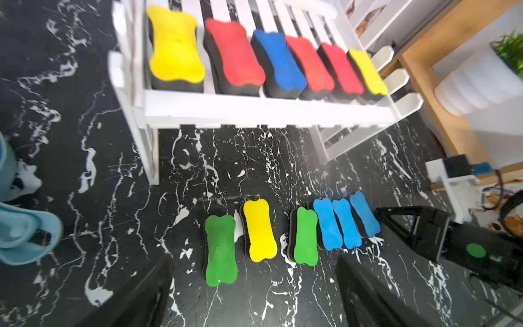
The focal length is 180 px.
Measure the sideways offset of the blue dustpan @ (x=44, y=226) from the jaws. Reply in plain English.
Relative to the jaws, the side-to-side position of the blue dustpan @ (x=44, y=226) is 18.4 cm left.
According to the camera on the gripper, do we move up or down to point at the green eraser @ (x=220, y=268)? Reply in plain English.
As shown by the wrist cam, the gripper reaches the green eraser @ (x=220, y=268) in aim by moving down.
How far ahead of your fingertips is the blue dustpan @ (x=44, y=226), counting only the way the gripper faces? Reply in plain English.
Along the tool axis, the blue dustpan @ (x=44, y=226) sits beyond the tool tip by 5.5 cm.
